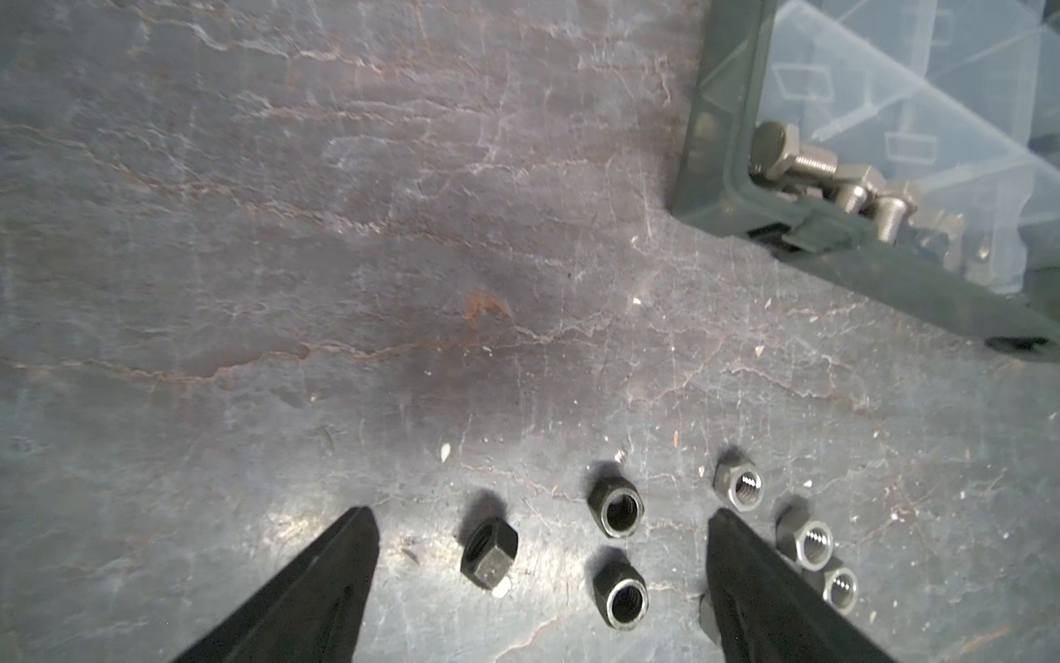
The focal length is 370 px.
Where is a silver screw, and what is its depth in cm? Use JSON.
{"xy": [782, 157], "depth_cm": 17.5}
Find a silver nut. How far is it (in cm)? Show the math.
Pixel: (737, 479)
Opposite edges: (713, 485), (762, 485)
Size in the image = 762 - 713 = 49 px
Actual size ≈ 2.5 cm
Depth = focal length × actual size / size in the image = 370 × 2.5 / 49 = 18.9 cm
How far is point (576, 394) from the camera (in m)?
0.169
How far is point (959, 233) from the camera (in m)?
0.218
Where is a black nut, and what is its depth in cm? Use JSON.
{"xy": [491, 548], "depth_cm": 13.6}
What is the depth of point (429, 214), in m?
0.154
